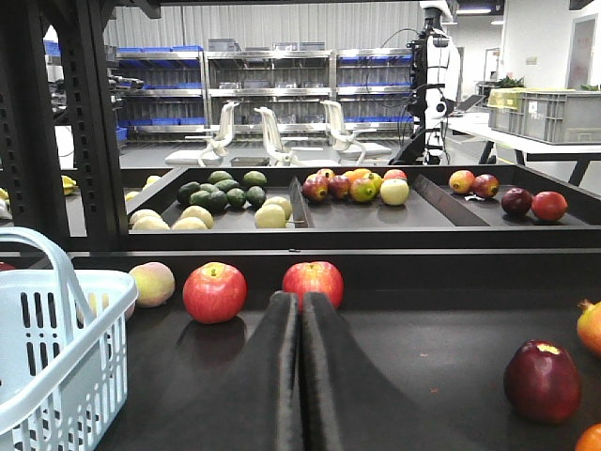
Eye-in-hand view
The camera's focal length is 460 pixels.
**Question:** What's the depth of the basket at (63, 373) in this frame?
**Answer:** 382 mm.

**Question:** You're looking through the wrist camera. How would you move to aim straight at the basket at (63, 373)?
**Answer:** Left by 188 mm / down by 189 mm.

